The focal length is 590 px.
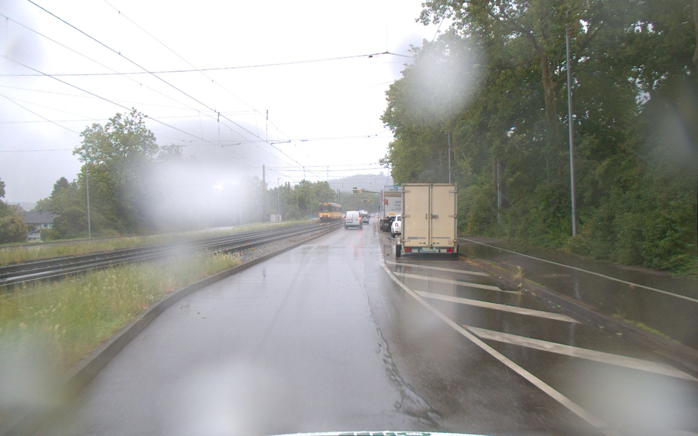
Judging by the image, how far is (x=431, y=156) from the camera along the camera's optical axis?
6253 centimetres

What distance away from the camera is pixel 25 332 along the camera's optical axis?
18.1 ft

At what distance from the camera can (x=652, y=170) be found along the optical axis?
476 inches

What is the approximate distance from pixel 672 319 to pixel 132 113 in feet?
219

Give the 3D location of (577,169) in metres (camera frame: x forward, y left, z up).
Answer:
(24.51, -9.29, 1.80)

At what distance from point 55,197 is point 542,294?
2647 inches

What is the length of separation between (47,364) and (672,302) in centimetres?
1131

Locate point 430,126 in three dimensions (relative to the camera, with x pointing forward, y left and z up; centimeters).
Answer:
(5048, -649, 724)

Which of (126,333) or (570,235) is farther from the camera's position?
(570,235)

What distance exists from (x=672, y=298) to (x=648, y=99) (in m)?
3.87

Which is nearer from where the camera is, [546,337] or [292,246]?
[546,337]

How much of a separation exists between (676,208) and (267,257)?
1232 cm

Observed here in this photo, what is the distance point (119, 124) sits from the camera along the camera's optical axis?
67.3 m

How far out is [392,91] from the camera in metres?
51.3

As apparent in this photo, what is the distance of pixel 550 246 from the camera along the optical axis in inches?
870

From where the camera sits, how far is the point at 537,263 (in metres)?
15.9

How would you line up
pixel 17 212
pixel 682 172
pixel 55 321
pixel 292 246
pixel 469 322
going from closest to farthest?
1. pixel 55 321
2. pixel 469 322
3. pixel 682 172
4. pixel 292 246
5. pixel 17 212

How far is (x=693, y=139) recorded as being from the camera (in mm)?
11778

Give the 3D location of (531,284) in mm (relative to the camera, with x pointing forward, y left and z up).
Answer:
(12413, -3746, -1416)

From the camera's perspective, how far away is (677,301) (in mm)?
11831

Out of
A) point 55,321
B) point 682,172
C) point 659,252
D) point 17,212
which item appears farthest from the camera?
point 17,212

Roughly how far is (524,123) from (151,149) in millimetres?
48519

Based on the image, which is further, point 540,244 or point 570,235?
point 540,244
